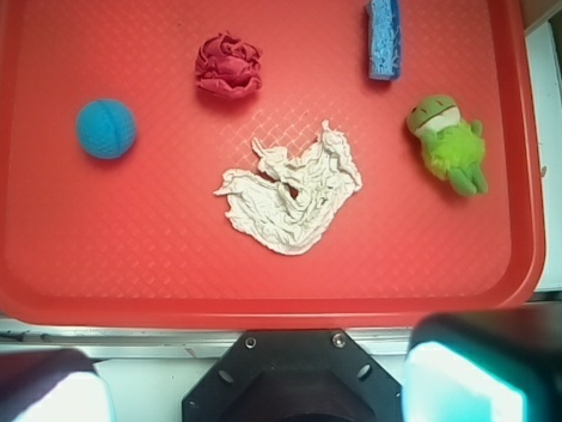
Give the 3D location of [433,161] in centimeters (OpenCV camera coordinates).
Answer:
(10.2, -3.3, 26.7)

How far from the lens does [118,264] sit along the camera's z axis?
0.269m

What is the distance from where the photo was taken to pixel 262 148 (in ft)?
0.911

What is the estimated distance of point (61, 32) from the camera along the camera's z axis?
0.925 ft

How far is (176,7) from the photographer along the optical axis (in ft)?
0.948

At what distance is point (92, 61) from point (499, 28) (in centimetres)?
31.0

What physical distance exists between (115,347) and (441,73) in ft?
1.015

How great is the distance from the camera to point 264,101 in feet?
0.937

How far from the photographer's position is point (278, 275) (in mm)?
275

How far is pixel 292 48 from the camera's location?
291 millimetres

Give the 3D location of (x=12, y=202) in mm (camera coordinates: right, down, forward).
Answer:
(-193, -6, 268)

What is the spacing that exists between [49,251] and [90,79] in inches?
5.06

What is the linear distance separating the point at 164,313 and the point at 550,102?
0.335 m

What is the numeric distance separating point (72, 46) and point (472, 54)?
0.997ft

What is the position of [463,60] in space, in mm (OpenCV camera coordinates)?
(139, -115, 300)

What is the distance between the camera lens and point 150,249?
0.271m

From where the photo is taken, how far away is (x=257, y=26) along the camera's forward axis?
11.45 inches

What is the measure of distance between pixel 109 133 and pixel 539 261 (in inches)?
12.21
